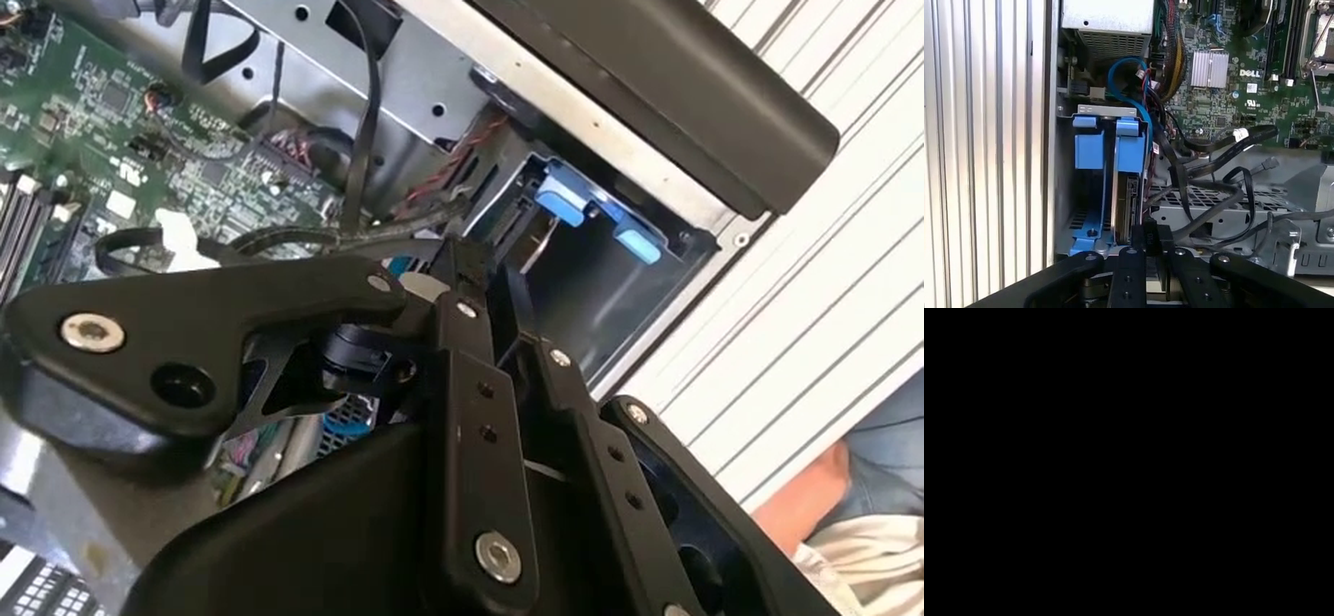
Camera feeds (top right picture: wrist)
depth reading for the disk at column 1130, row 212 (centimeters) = 20
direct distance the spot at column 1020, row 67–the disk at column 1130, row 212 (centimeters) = 26
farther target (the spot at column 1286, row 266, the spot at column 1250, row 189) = spot at column 1250, row 189
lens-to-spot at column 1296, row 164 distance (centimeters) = 35
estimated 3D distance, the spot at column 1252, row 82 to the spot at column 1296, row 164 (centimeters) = 13
